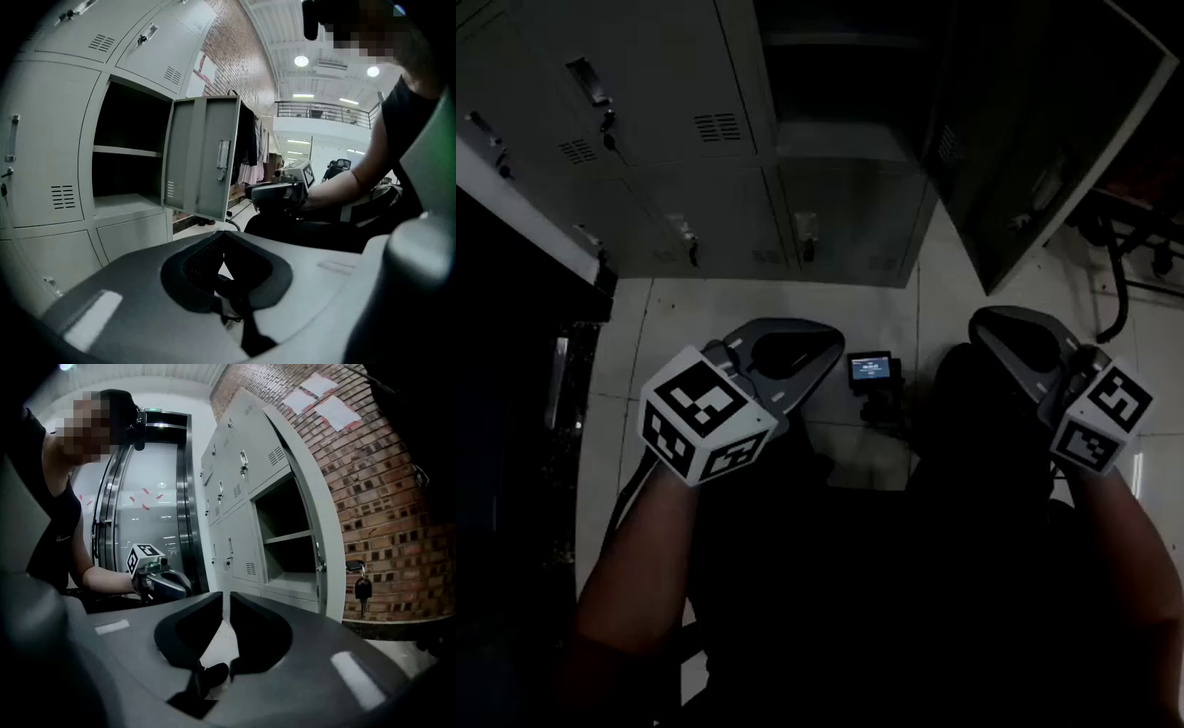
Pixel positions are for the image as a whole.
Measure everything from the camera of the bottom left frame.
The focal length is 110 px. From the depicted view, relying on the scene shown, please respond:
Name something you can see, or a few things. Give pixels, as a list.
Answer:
- red brick wall [399,505]

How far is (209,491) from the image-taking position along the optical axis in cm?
93.2

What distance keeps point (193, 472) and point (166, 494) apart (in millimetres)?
384

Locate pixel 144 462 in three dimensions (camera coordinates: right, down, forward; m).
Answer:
(-1.085, -1.060, 0.984)

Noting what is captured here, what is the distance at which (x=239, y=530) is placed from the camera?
0.611 metres

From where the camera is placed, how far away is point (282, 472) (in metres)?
0.328

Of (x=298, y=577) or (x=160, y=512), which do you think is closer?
(x=298, y=577)

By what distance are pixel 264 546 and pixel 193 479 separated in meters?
1.020

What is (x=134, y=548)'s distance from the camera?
0.218 m

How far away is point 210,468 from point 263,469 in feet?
2.146

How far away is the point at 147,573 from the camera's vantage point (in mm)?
210

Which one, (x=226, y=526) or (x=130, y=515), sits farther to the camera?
(x=130, y=515)

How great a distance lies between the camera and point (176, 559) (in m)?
1.029

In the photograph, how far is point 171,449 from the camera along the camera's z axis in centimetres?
114.8

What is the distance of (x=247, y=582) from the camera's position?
0.581m

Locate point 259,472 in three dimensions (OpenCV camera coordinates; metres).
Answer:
(0.141, -0.323, 0.425)

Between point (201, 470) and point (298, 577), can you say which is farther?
point (201, 470)

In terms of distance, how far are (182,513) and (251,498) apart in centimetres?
88.7
